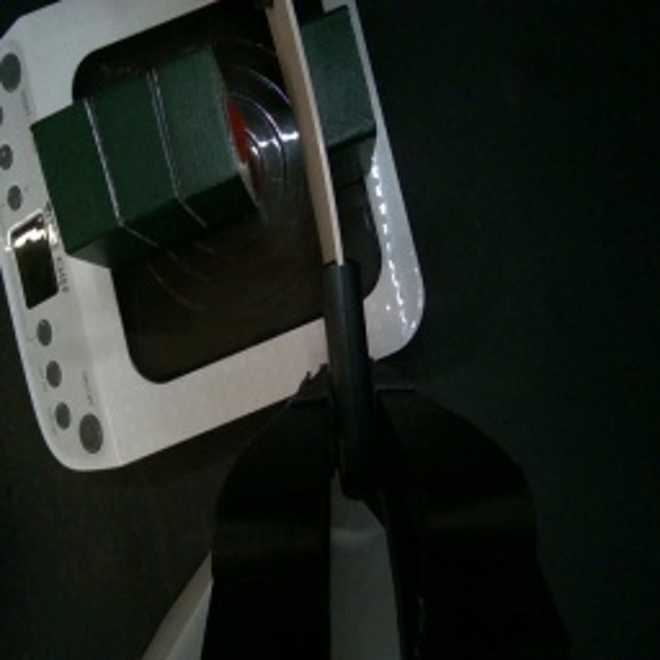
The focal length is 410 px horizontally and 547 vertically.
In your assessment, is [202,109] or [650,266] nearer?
[202,109]

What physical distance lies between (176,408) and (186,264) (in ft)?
0.145

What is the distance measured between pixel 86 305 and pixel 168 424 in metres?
0.050

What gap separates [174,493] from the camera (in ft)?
0.574

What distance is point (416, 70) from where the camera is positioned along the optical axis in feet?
0.595

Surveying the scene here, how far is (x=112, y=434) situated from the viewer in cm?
16.3

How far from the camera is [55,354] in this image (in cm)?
16.5

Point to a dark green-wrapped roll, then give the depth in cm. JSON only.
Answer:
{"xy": [161, 143], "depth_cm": 12.7}

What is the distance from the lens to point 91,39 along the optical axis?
0.553 feet

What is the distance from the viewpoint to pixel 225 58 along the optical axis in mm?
171

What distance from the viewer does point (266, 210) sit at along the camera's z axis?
0.547ft

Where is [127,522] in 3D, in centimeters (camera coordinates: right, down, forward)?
(-8.8, 6.2, 17.4)

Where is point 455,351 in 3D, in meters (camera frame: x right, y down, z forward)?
(0.054, 0.007, 0.173)

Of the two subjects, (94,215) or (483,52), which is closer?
(94,215)

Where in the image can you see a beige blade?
(310, 130)

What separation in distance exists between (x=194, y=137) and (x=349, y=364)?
7.3 centimetres

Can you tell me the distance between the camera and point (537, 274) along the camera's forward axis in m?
0.174

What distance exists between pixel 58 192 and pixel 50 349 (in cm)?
6.2
